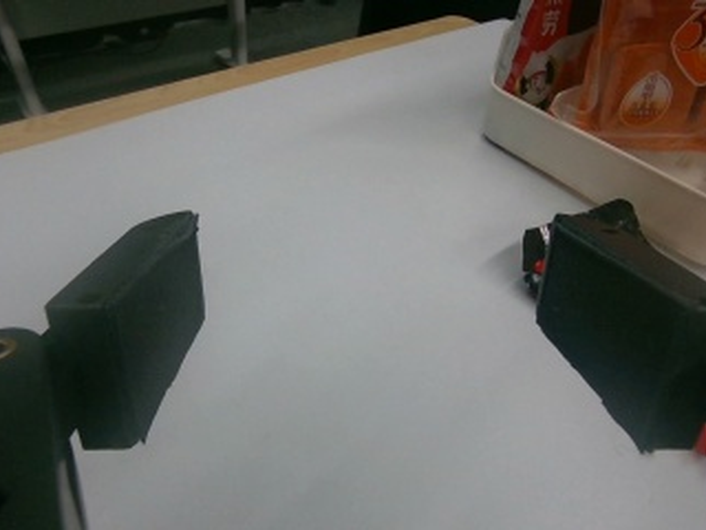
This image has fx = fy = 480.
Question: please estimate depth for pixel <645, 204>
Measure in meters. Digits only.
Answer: 0.334

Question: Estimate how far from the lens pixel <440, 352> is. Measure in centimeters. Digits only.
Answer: 26.1

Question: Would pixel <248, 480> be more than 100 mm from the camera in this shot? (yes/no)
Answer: yes

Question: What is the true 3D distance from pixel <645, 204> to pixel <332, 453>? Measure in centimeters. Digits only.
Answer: 27.4

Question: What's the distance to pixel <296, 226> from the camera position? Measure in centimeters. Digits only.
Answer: 32.0

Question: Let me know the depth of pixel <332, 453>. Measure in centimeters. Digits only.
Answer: 21.4

